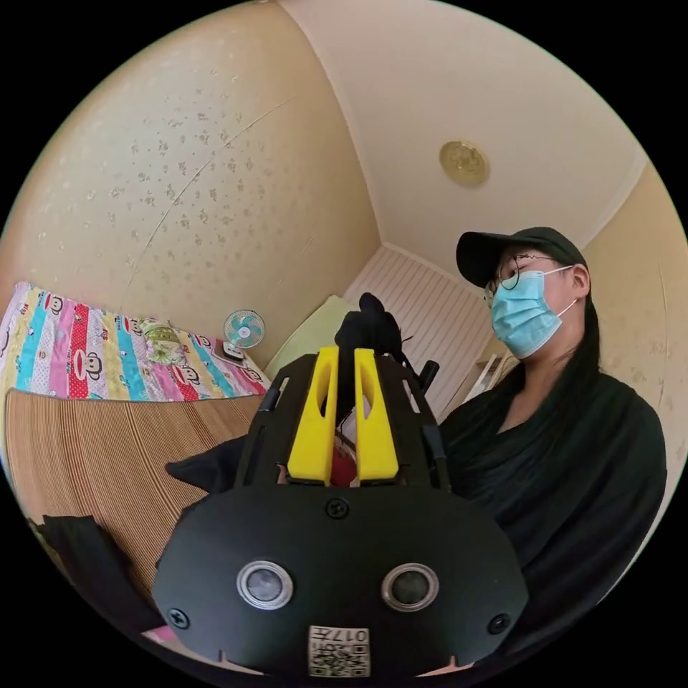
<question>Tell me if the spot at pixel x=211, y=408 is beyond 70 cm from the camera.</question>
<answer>Yes.</answer>
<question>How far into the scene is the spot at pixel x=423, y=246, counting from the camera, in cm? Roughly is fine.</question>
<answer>270 cm.</answer>
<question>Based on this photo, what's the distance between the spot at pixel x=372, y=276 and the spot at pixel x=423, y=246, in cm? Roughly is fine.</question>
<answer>96 cm.</answer>
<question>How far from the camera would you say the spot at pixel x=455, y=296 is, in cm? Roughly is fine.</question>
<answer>275 cm.</answer>
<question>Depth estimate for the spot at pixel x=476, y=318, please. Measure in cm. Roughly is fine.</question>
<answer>259 cm.</answer>
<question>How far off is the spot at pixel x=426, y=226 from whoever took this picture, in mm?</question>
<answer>2288 mm.</answer>
